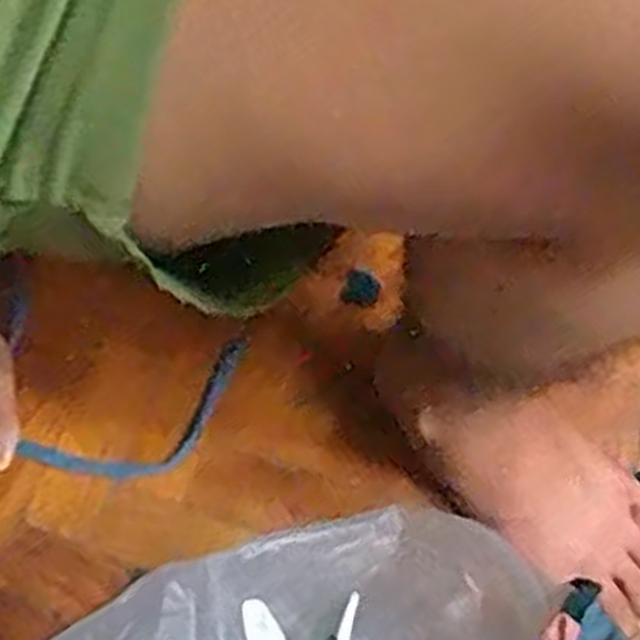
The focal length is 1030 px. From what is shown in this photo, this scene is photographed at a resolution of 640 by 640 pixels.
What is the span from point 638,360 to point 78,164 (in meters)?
0.44

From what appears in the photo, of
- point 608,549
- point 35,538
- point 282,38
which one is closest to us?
point 282,38

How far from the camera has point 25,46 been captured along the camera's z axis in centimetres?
34.7

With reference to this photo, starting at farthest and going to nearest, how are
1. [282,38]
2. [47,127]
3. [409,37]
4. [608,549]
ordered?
[608,549] → [47,127] → [282,38] → [409,37]

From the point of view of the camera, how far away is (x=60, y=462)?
68.4 centimetres

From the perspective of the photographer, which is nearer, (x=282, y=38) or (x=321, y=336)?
(x=282, y=38)

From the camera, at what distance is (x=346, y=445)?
663 mm

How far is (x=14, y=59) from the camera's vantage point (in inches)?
13.79

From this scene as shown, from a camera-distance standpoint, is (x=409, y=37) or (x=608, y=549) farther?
(x=608, y=549)

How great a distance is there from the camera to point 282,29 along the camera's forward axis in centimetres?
28.5

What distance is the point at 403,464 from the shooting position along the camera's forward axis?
64.9cm

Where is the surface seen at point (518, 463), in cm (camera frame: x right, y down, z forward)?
(11.8, 8.5, 59.9)

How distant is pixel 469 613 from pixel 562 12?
334 millimetres

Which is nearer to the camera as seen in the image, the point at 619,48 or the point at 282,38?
the point at 619,48

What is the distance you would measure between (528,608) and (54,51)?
1.038ft

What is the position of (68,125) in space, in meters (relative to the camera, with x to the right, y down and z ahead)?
(-0.082, -0.063, 0.360)

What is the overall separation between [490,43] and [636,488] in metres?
0.45

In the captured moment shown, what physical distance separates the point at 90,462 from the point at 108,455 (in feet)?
0.04

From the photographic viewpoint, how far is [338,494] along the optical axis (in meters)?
0.65

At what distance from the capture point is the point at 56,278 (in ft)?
2.39

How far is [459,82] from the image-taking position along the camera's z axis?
0.26m

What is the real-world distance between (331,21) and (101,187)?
127mm

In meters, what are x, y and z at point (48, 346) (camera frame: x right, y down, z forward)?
(-0.180, 0.019, 0.715)
